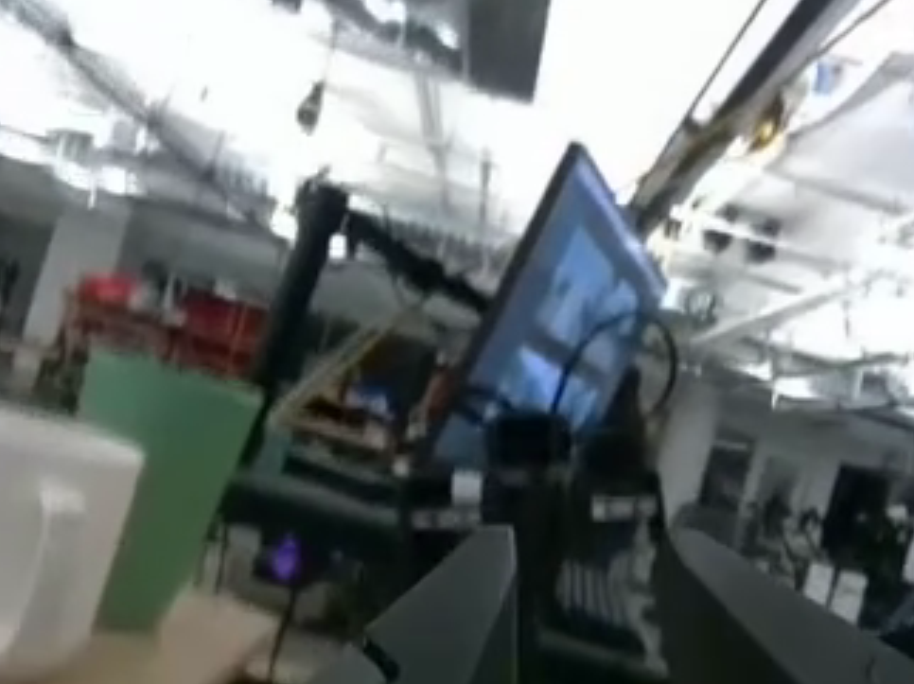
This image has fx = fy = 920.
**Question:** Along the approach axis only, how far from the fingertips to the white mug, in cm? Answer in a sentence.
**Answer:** Measured along the approach axis, the fingertips are short of the white mug by 18.9cm.

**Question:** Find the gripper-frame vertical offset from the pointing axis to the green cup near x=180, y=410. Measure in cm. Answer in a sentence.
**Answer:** The TCP, moving up or down in the gripper frame to center on the green cup near x=180, y=410, needs to go 10.0cm down.

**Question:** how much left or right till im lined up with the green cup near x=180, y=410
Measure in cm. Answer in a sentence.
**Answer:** The left-right offset of the green cup near x=180, y=410 with respect to the end effector is 17.2cm left.

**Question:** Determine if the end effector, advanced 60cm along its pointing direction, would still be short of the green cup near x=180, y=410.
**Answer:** No

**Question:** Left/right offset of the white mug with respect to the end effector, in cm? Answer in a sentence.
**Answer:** The lateral offset of the white mug from the gripper fingertips is 18.5cm left.

